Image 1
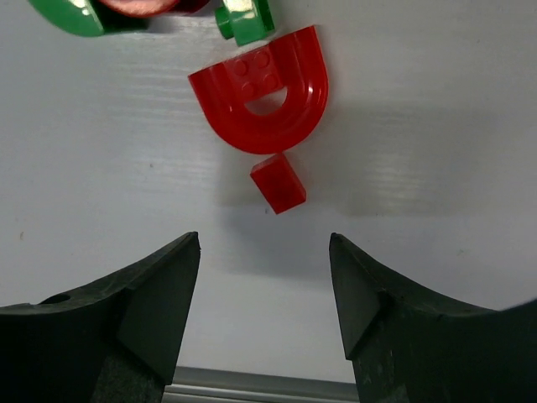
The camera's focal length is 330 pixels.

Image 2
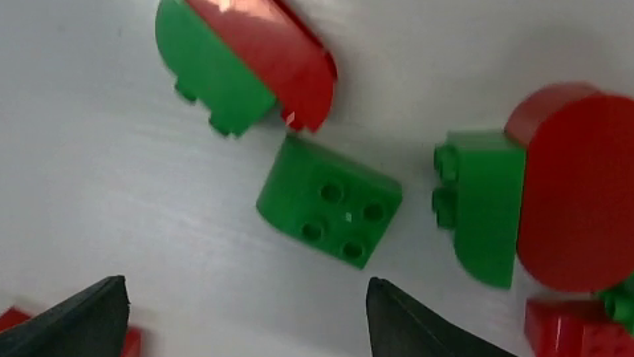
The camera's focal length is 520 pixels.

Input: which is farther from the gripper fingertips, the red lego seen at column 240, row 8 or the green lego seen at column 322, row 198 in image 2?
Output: red lego
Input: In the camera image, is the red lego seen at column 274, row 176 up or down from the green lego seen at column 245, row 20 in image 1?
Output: down
